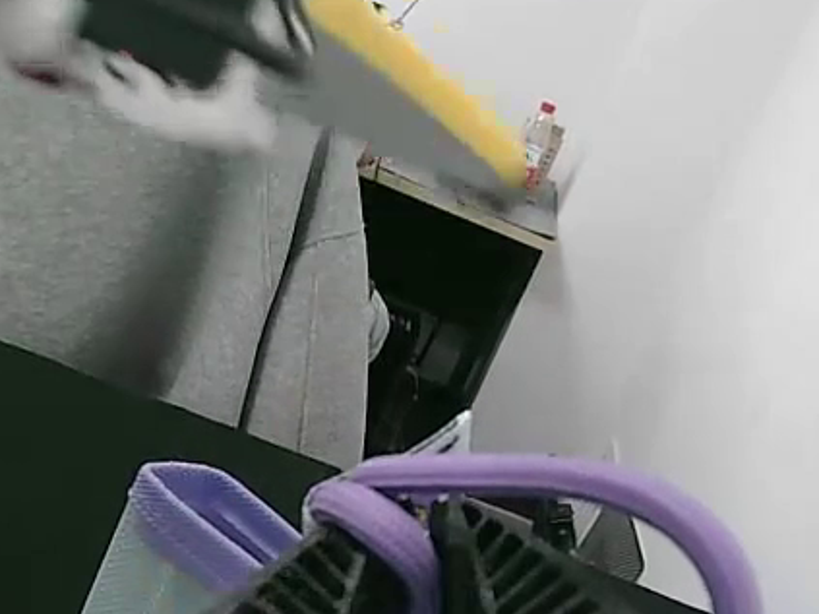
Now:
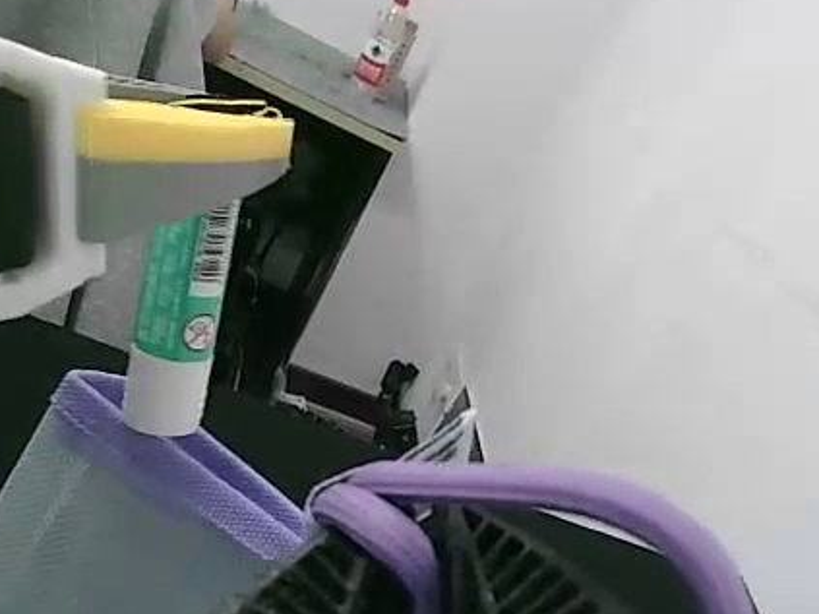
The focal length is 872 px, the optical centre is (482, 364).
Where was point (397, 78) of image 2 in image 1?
[546, 179]
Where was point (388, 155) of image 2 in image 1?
[538, 254]
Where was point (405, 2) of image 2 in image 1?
[551, 109]
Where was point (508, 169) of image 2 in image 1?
[657, 261]
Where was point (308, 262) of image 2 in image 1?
[465, 360]
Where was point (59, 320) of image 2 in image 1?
[230, 420]
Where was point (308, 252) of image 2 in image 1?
[465, 350]
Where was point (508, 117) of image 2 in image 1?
[655, 210]
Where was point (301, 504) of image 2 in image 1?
hidden
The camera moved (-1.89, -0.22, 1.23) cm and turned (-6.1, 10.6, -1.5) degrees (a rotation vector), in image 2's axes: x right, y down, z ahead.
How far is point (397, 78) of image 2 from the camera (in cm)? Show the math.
Match in image 1: (546, 179)
Lens distortion: small
Corrected for the turn = (546, 179) rotated by (6.1, -10.6, 1.5) degrees = (390, 78)
Disparity in x = 390 - 397 = -7 px, too small to triangulate
Depth by eye ≈ 178.1 cm
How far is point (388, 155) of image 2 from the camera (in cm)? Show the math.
Match in image 1: (538, 254)
Lens distortion: small
Corrected for the turn = (538, 254) rotated by (6.1, -10.6, 1.5) degrees = (380, 156)
Disparity in x = 380 - 388 = -8 px, too small to triangulate
Depth by eye ≈ 180.9 cm
